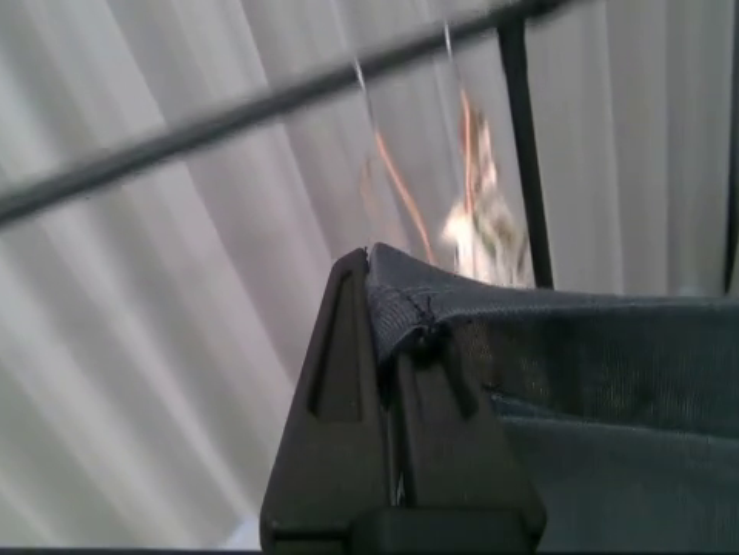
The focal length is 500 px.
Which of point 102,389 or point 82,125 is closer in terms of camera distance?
point 82,125

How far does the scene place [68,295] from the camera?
99.3cm

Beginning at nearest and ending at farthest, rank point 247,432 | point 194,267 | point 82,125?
point 82,125 → point 194,267 → point 247,432

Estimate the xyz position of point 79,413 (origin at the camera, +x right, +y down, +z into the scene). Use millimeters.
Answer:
(-665, 312, 1090)

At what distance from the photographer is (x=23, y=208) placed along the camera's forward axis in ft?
1.223

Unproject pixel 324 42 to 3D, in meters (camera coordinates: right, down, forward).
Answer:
(-0.097, -0.488, 1.038)

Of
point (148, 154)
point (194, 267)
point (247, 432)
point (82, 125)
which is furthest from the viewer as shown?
point (247, 432)

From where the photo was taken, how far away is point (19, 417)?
1033mm

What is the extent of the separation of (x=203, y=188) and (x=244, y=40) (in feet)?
0.993

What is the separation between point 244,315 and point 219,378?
178mm

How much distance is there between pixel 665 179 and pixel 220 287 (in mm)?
1351

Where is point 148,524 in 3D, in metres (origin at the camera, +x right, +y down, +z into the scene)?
(-0.584, 0.653, 1.271)

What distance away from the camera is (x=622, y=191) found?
1541mm

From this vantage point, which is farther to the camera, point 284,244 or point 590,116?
point 590,116

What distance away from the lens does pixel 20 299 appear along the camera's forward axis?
95.7 cm

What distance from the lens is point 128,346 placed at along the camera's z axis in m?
1.080

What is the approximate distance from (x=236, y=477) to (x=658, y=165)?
1.504 meters

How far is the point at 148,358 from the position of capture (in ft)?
3.623

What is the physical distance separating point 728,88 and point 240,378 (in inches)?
59.60

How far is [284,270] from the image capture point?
3.850 ft

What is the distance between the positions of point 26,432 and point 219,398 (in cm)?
42.6

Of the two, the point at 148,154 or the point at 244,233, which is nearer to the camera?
the point at 148,154

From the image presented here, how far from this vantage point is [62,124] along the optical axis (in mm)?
889
